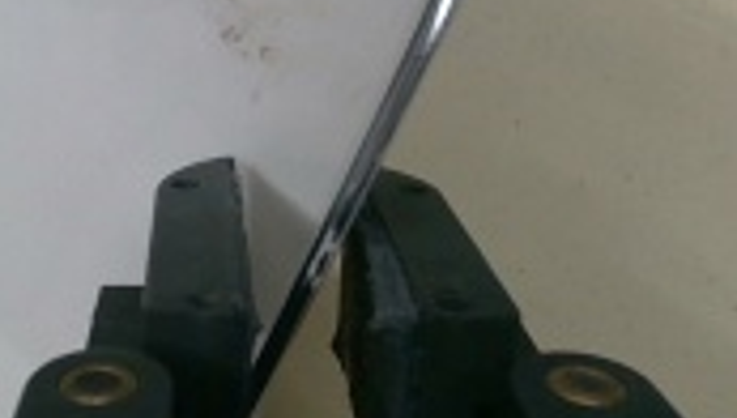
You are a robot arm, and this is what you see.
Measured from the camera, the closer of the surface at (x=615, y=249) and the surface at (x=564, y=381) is the surface at (x=564, y=381).
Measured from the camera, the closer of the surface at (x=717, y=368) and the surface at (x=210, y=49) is the surface at (x=210, y=49).
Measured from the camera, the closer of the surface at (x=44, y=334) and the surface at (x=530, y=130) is the surface at (x=44, y=334).
